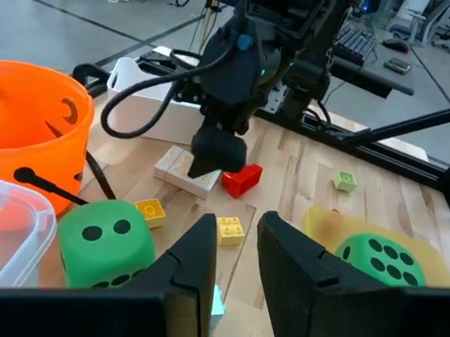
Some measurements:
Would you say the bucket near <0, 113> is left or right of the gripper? left
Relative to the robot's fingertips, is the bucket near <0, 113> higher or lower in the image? higher
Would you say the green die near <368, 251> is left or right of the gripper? right
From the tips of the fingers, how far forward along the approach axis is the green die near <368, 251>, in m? 0.196 m
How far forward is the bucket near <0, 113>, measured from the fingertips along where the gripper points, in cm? 28.1 cm
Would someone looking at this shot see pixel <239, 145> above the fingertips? yes
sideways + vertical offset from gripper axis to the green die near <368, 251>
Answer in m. 0.172 m right, then 0.147 m down
